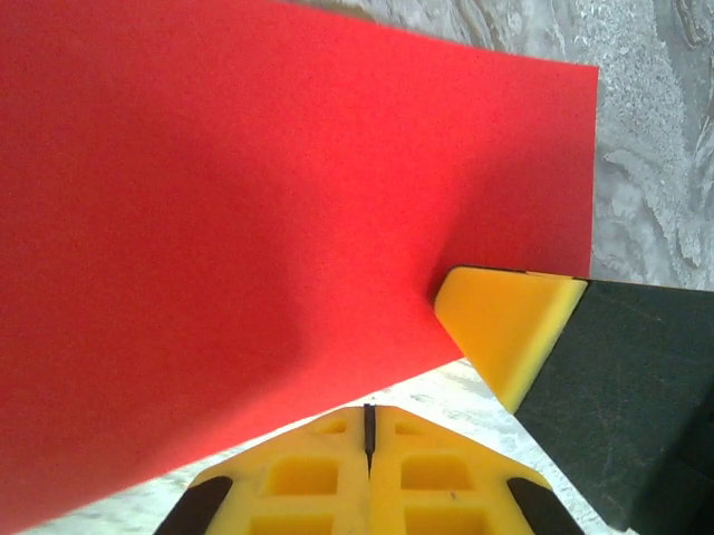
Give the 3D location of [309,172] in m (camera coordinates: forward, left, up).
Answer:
(0.103, 0.012, 0.023)

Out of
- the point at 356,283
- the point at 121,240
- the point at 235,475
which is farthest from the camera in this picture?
the point at 356,283

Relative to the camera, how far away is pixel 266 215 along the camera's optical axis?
0.325 ft

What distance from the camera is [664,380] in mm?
92

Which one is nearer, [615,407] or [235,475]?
[235,475]

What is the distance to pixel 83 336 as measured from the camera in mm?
85

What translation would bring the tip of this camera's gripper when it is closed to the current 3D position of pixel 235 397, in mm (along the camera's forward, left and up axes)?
(11, 31, 4)

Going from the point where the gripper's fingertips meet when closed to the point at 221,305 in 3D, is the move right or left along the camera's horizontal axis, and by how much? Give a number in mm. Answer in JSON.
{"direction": "left", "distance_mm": 33}

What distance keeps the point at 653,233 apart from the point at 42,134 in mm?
231

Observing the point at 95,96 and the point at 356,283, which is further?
the point at 356,283

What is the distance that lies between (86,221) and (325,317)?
57mm

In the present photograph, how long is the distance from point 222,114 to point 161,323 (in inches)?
1.79

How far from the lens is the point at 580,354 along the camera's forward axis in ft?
0.320

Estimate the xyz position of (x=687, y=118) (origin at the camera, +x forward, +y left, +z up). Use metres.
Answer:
(0.201, -0.151, 0.070)

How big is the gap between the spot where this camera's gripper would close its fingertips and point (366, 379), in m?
0.031

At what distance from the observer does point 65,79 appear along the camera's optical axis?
75mm

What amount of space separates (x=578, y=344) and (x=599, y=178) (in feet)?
0.330

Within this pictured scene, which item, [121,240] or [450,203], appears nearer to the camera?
[121,240]

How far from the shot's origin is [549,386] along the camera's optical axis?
0.099 meters

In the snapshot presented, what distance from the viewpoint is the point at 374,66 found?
0.353ft

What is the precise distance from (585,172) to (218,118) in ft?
0.444

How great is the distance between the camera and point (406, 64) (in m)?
0.113

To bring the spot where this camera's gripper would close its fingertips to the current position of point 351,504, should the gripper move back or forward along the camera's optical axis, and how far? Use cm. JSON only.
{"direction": "back", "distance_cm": 3.5}

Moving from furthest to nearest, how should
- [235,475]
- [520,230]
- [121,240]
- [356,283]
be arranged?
[520,230], [356,283], [121,240], [235,475]

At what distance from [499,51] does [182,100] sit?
9.4 cm

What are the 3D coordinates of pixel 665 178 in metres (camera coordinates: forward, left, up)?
(0.200, -0.140, 0.041)

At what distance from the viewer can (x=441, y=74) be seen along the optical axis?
11.9 centimetres
